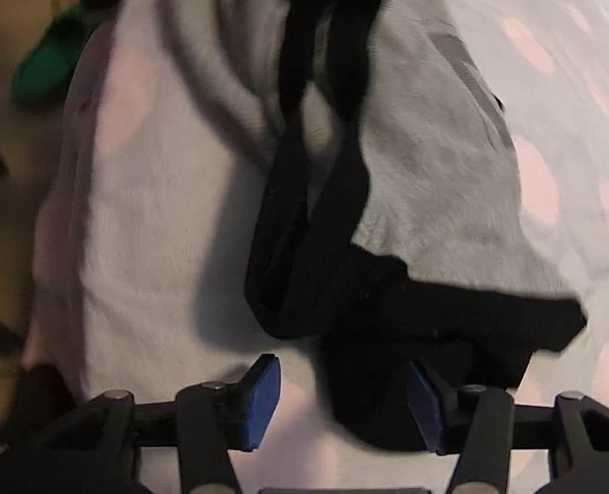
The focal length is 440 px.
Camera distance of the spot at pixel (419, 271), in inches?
6.9 in
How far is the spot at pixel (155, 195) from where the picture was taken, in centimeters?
17.7 cm
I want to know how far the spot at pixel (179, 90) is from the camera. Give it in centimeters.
19.4 cm
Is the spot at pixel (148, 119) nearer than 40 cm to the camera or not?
Yes
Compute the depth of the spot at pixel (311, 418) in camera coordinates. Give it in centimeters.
17.7 cm
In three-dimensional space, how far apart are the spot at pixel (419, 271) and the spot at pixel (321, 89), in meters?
0.089 m
